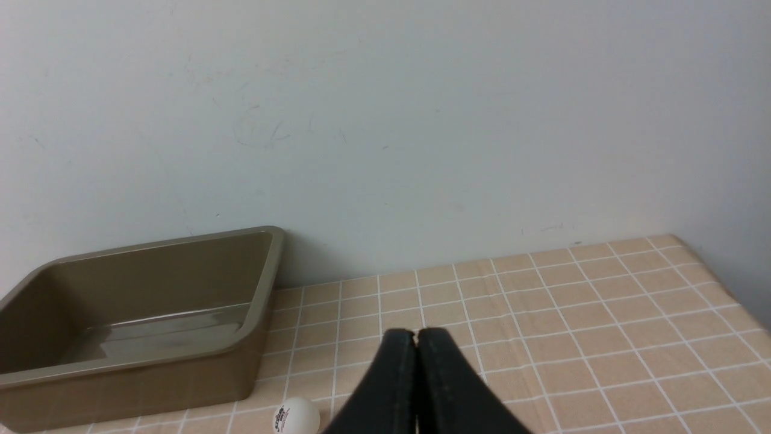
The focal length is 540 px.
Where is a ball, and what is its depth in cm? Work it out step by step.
Pixel: (296, 416)
Opposite edges: (273, 415), (319, 415)
Apparent size = 319 - 273 = 46 px
Actual size: about 3.8 cm
Depth = focal length * actual size / apparent size = 540 * 3.8 / 46 = 44.6 cm
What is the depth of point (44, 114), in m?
0.61
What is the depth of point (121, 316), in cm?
69.2
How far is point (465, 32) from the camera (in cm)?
57.1
